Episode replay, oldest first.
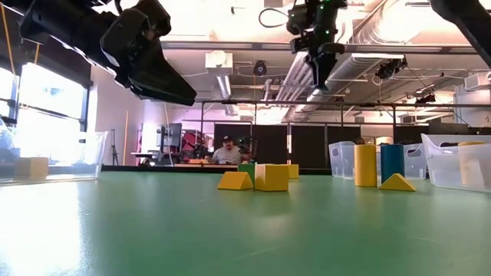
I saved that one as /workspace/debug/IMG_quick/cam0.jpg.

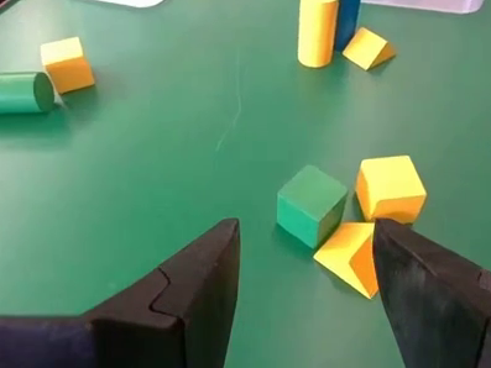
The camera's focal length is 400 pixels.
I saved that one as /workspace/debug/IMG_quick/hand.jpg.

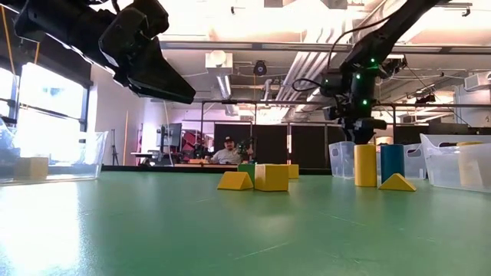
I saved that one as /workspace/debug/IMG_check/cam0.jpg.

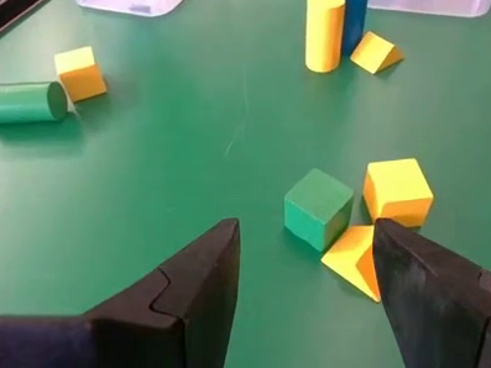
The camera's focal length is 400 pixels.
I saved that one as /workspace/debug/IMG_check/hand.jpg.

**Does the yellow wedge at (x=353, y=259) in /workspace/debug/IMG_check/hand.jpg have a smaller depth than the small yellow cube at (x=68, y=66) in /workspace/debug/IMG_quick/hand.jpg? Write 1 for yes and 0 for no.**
1

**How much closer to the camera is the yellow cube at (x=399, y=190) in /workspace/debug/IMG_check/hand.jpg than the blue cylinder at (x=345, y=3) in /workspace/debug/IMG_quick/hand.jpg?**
10.2cm

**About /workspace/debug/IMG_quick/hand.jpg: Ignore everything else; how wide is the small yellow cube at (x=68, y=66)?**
3.3cm

